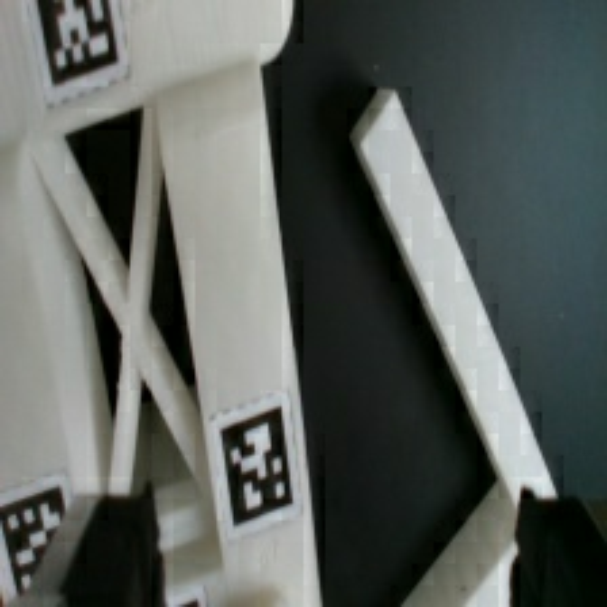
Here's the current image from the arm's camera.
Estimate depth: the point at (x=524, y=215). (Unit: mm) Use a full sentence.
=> The depth at the point at (x=524, y=215) is 239 mm.
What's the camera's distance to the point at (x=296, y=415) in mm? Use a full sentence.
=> The estimated depth of the point at (x=296, y=415) from the camera is 142 mm.
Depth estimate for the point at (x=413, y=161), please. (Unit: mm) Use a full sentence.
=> The point at (x=413, y=161) is at a depth of 199 mm.
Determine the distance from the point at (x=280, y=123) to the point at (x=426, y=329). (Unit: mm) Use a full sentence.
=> Between the point at (x=280, y=123) and the point at (x=426, y=329), the distance is 105 mm.
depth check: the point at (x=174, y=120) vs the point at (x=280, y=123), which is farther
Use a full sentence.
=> Given the point at (x=174, y=120) and the point at (x=280, y=123), the farther one from the lens is the point at (x=280, y=123).
